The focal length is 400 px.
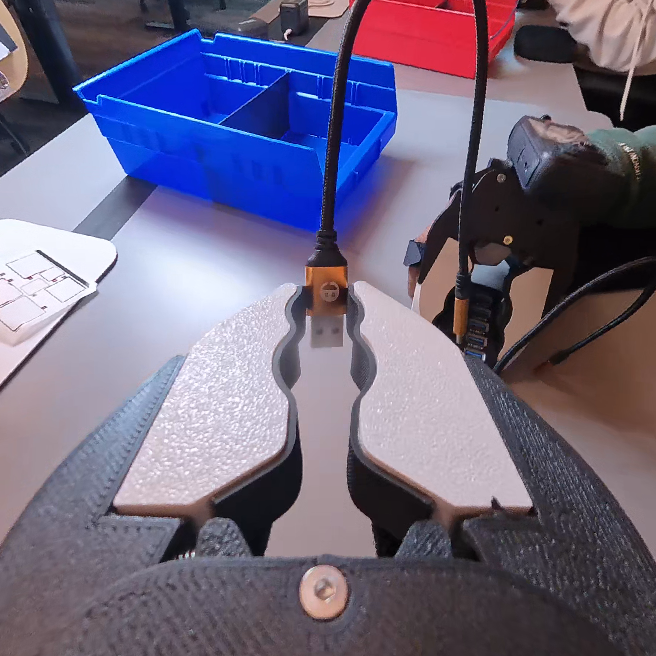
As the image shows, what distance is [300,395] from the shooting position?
12.43 inches

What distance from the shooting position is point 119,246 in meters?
0.414

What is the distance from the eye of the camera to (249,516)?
7.1cm

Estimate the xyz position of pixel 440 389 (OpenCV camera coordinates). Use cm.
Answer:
(2.4, 1.3, 8.7)

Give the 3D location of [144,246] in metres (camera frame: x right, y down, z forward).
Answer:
(-0.192, -0.086, 0.415)

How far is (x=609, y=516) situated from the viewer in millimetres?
64

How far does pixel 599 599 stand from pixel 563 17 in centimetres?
109.5

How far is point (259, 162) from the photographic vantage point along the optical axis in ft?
1.243

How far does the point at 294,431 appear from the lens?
0.076 m

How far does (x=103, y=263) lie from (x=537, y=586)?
433 millimetres

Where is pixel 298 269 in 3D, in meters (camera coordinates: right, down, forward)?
(-0.031, -0.060, 0.400)

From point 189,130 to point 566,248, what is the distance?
345 millimetres

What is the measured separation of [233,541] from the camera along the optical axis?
0.193 ft

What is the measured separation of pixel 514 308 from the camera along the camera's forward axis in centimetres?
29.9

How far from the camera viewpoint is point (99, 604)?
0.049 m
